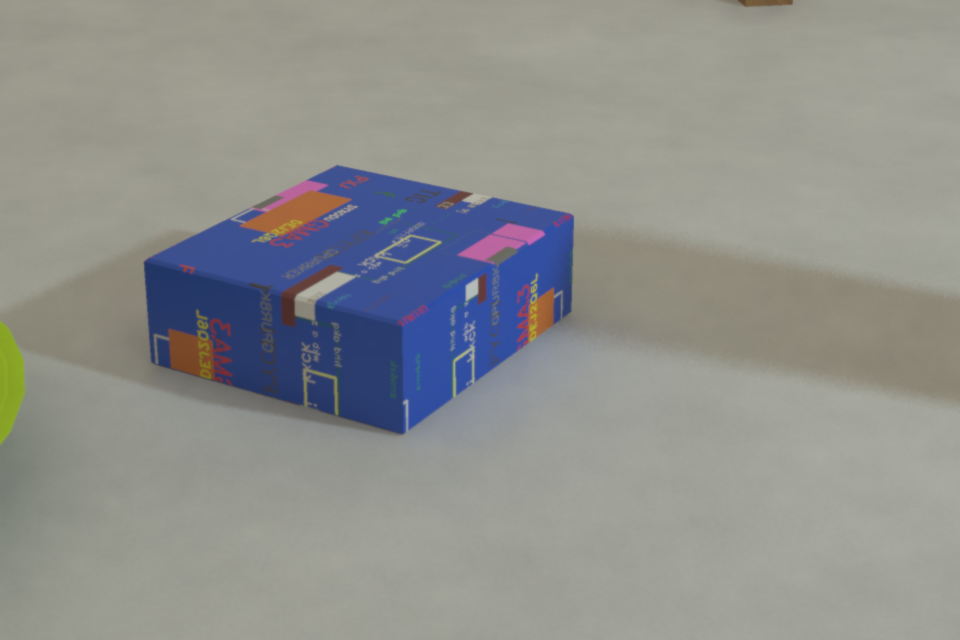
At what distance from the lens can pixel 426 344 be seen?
40.2 centimetres

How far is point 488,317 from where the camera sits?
0.425 m

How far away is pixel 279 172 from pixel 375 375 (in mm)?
174

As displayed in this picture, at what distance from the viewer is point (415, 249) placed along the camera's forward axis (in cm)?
43.0

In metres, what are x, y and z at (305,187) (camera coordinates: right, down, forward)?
(-0.044, -0.034, 0.468)

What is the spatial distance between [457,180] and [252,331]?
6.04 inches

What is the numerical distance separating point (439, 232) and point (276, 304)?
0.166 feet

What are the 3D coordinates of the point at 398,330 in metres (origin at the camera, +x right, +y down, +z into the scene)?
(-0.017, 0.002, 0.392)

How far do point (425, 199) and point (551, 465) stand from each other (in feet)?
0.317

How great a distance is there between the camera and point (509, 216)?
45.0 cm

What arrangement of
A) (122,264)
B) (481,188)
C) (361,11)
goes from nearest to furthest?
(122,264) < (481,188) < (361,11)

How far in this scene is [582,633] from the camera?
1.092 feet

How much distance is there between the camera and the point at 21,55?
676 mm

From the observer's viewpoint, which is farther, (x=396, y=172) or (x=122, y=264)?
(x=396, y=172)

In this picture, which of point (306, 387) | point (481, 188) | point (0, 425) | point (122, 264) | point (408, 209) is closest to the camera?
point (0, 425)

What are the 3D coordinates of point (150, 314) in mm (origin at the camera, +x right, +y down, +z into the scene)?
(-76, -1, 429)

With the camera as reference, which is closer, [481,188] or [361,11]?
[481,188]

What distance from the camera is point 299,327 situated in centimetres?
40.7

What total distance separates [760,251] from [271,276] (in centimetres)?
15.2

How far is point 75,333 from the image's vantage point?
451 millimetres

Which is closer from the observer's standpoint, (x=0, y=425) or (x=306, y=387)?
(x=0, y=425)

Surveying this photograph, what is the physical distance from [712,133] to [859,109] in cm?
5.9

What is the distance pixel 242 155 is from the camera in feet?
1.885
